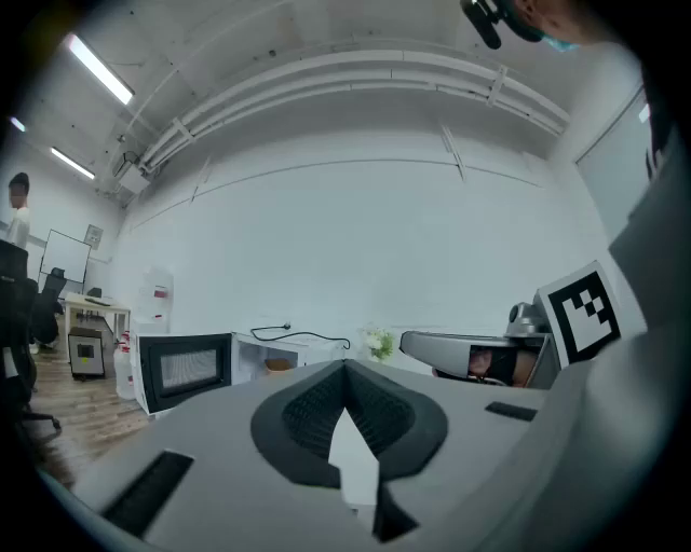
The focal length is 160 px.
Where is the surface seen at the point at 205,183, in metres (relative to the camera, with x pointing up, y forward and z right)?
(1.084, 1.412, -1.648)

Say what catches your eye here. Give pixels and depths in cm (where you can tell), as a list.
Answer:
- open door (187,369)
- container (279,364): 76.1 cm

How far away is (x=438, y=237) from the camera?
884mm

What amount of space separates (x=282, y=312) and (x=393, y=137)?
162.9cm

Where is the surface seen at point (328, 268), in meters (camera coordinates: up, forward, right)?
(0.039, 0.947, -0.101)

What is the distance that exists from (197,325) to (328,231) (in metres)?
1.308

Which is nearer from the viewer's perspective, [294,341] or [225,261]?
[294,341]

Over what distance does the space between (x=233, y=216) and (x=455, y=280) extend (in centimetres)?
170.5

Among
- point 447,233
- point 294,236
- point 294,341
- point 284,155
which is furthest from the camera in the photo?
point 284,155

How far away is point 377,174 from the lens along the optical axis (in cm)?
104.7

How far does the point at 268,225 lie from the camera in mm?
1097

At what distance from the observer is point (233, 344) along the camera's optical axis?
0.593 metres

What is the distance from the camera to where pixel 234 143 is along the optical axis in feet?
4.901

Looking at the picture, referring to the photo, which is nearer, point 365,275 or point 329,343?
point 329,343

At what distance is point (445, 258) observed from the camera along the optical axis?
85.3cm

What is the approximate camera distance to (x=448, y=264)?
0.843m

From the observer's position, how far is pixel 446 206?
3.011ft

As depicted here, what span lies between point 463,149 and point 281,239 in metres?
1.664
